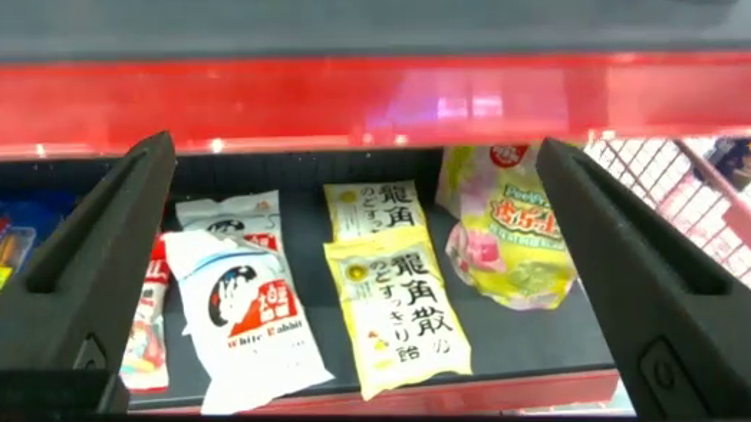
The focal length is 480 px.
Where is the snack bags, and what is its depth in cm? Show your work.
Pixel: (397, 293)
Endpoints: (380, 233), (419, 381)
Span in pixels = √((419 − 380)² + (381 − 233)²) = 153 px
Real span ≈ 18.0 cm
Distance from the camera = focal length × real span ÷ span in pixels = 480 × 18.0 ÷ 153 = 56.5 cm
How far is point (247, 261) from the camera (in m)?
0.52
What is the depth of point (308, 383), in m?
0.48
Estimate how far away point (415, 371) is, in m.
0.49
